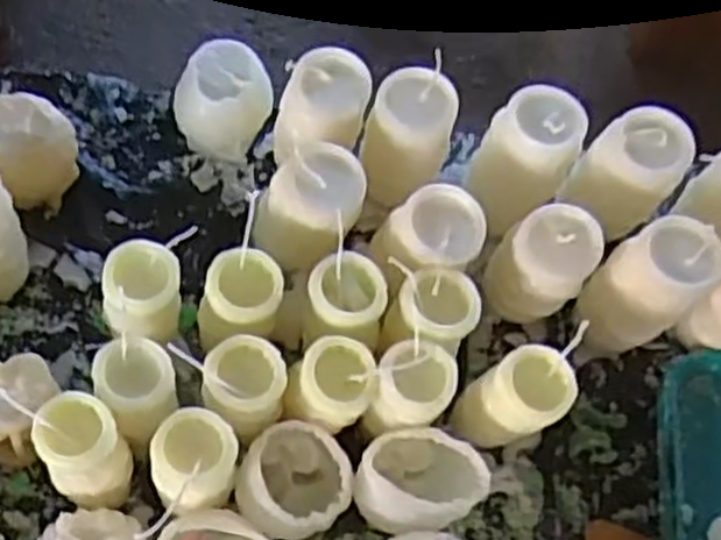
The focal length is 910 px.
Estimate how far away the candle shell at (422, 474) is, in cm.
61.4
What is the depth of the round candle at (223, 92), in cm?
73.5
